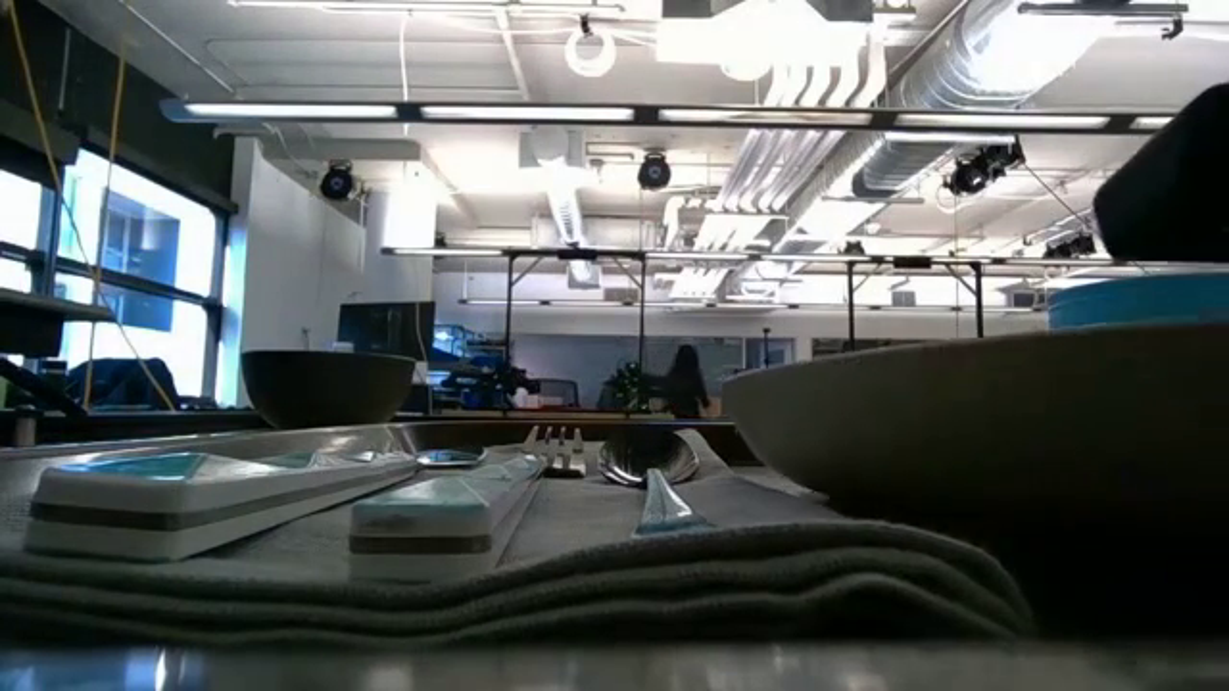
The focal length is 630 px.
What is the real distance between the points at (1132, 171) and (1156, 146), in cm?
0.9
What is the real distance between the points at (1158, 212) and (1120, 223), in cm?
1.2
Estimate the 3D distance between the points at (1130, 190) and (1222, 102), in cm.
2.4
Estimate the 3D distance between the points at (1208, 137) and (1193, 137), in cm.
0.3
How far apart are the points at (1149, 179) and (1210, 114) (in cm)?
1.6
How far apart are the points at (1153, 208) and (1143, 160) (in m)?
0.01
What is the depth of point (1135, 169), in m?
0.15
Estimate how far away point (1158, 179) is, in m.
0.14
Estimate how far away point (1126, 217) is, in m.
0.15
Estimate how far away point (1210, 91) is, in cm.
14.0
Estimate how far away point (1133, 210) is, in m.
0.15
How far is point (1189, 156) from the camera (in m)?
0.14
